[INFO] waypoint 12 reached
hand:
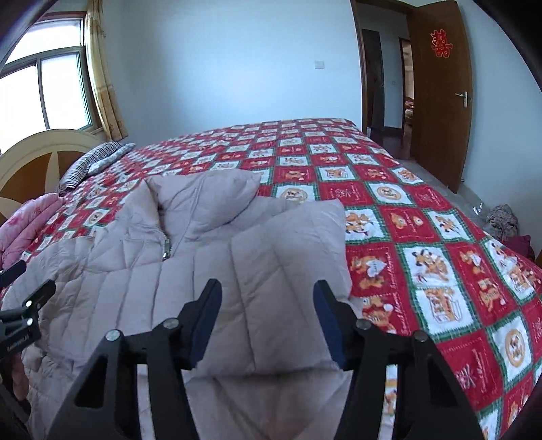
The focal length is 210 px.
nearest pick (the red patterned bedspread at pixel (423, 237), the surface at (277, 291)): the surface at (277, 291)
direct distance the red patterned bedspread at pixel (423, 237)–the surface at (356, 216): 12 cm
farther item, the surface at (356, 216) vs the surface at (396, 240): the surface at (356, 216)
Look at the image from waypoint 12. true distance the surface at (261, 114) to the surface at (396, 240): 206 cm
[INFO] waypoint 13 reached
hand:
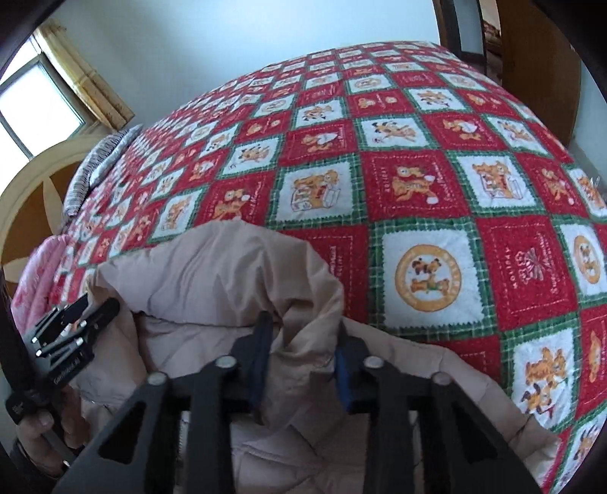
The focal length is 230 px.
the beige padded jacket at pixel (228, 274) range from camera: 14 cm
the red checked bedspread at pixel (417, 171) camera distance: 21 cm
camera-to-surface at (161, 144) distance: 60 cm
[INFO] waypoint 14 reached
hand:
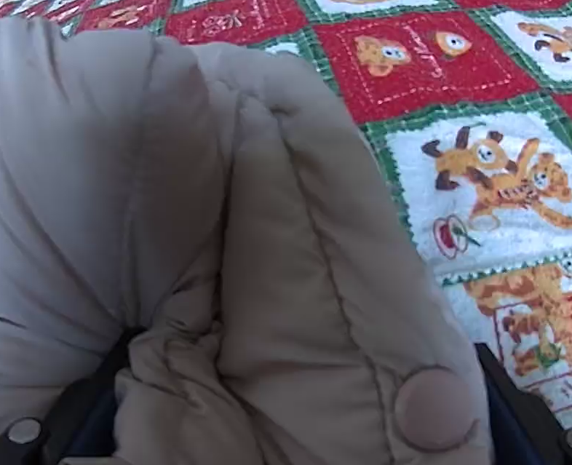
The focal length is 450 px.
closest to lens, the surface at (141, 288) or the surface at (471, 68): the surface at (141, 288)
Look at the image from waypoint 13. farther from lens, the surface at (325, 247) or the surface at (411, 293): the surface at (325, 247)
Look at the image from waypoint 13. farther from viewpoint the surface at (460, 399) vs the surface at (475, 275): the surface at (475, 275)
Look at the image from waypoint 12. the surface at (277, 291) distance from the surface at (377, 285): 12 cm
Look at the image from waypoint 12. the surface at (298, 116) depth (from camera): 190 cm
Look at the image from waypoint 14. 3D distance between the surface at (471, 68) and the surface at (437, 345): 17 cm
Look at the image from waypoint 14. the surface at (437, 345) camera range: 8 cm
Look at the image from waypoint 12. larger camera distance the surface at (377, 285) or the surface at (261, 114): the surface at (261, 114)
